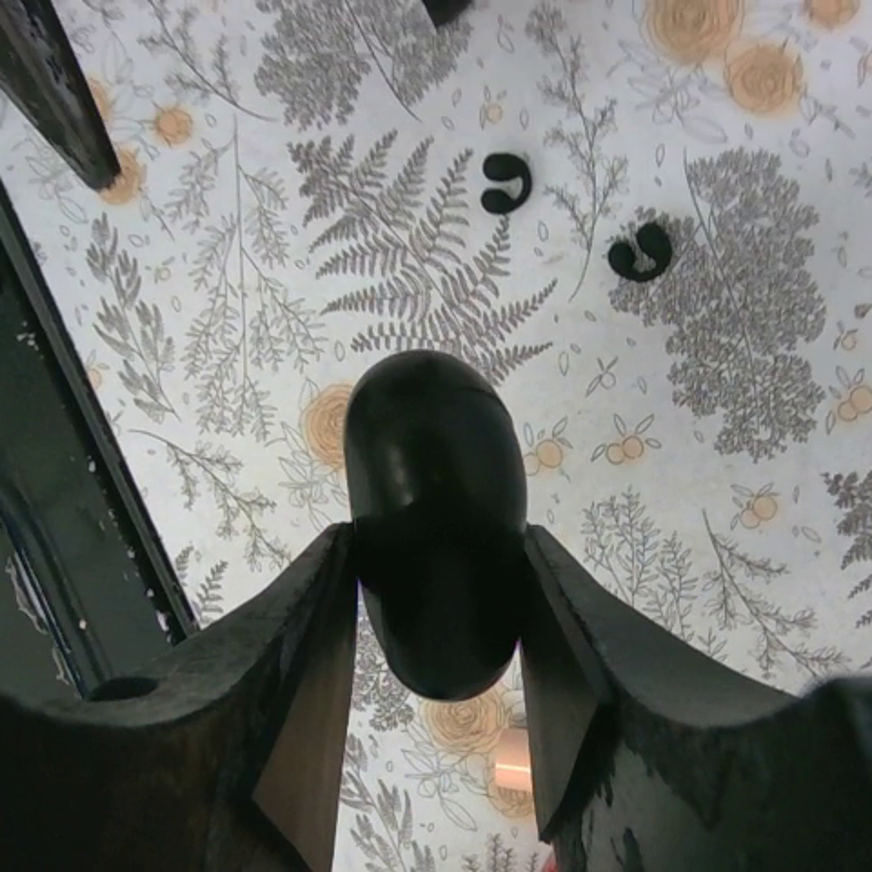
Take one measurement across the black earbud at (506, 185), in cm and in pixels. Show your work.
Physical span: about 2.5 cm
Endpoints: (504, 213), (509, 156)
Span in pixels = sqrt((509 - 504)^2 + (213 - 156)^2) = 57 px
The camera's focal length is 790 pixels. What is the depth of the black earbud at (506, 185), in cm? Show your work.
Depth = focal length * physical span / span in pixels = 790 * 2.5 / 57 = 34.6 cm
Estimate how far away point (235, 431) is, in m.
0.389
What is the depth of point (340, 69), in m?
0.371
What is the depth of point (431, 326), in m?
0.366
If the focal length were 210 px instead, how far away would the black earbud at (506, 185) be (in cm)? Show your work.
Depth = focal length * physical span / span in pixels = 210 * 2.5 / 57 = 9.2 cm
